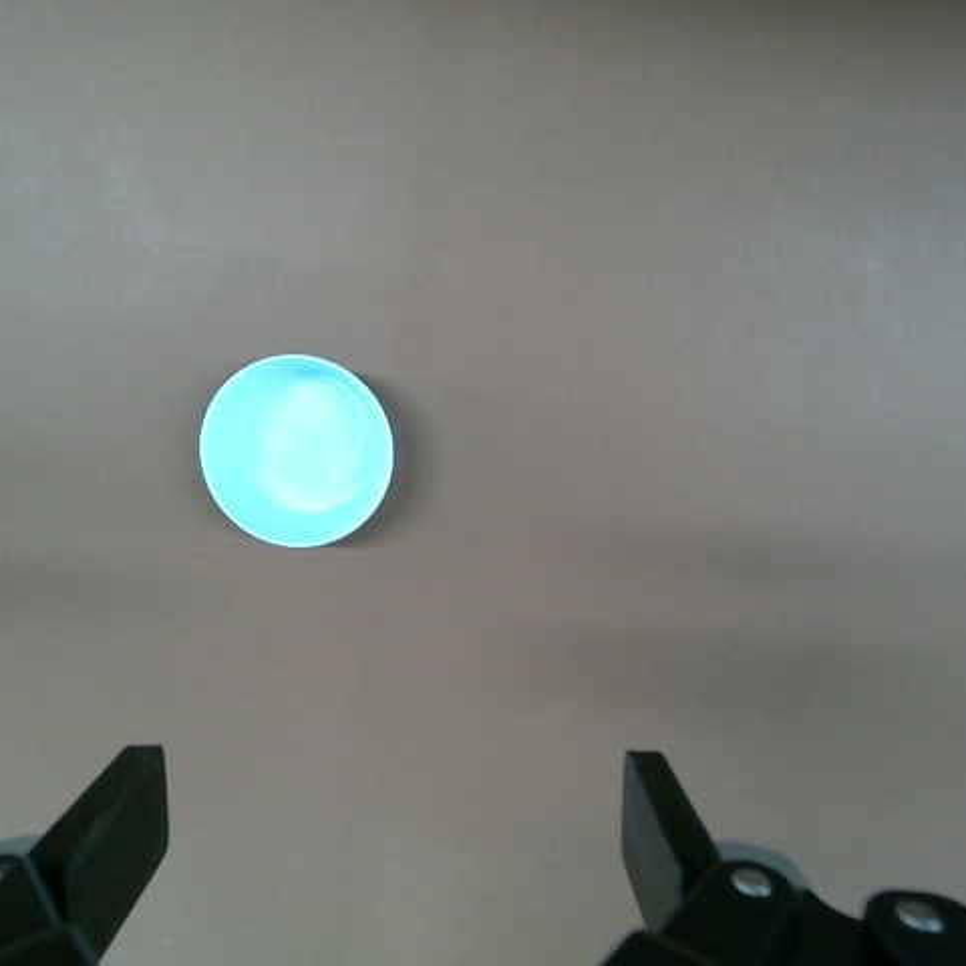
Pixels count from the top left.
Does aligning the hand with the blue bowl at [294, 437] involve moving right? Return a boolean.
False
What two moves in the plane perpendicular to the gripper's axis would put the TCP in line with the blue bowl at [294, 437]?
Left: 91 mm; up: 50 mm
